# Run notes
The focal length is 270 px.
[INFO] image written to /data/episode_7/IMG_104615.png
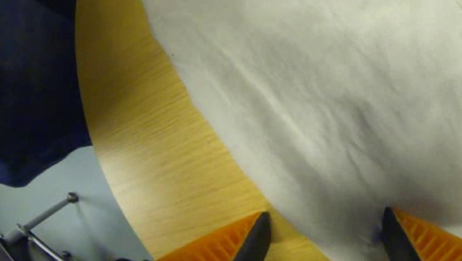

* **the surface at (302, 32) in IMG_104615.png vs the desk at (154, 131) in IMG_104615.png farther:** The desk at (154, 131) in IMG_104615.png
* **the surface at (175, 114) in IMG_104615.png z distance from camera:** 7.1 inches
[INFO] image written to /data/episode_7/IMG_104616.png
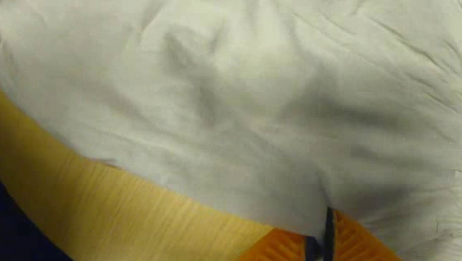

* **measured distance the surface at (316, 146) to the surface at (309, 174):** 0.7 inches
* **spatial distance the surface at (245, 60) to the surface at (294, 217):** 4.2 inches
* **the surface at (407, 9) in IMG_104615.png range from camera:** 4.7 inches
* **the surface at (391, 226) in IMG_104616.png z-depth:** 5.1 inches
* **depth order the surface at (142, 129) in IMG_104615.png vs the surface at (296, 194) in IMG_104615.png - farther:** The surface at (142, 129) in IMG_104615.png
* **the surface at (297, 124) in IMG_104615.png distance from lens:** 5.8 inches
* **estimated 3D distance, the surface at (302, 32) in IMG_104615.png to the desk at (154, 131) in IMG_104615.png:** 5.0 inches
